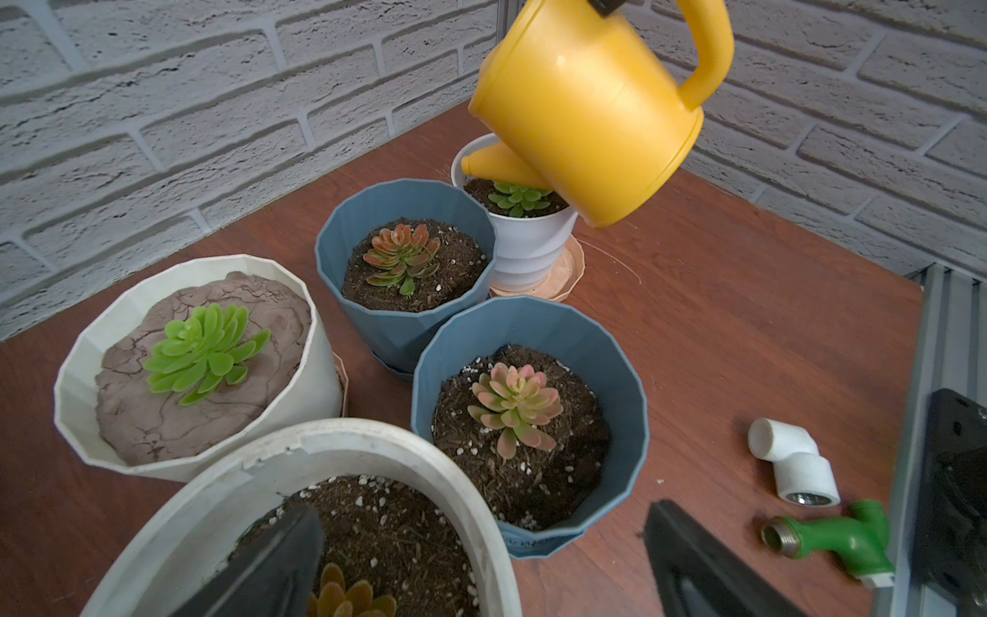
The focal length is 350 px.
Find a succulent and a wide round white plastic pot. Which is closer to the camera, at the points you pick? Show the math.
Succulent: pixel (197, 354), depth ~ 20.7 cm
Wide round white plastic pot: pixel (176, 551), depth ~ 15.2 cm
Comparison: 15.2 < 20.7
Closer: wide round white plastic pot
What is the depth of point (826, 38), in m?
0.41
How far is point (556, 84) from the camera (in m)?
0.18
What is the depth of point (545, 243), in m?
0.32
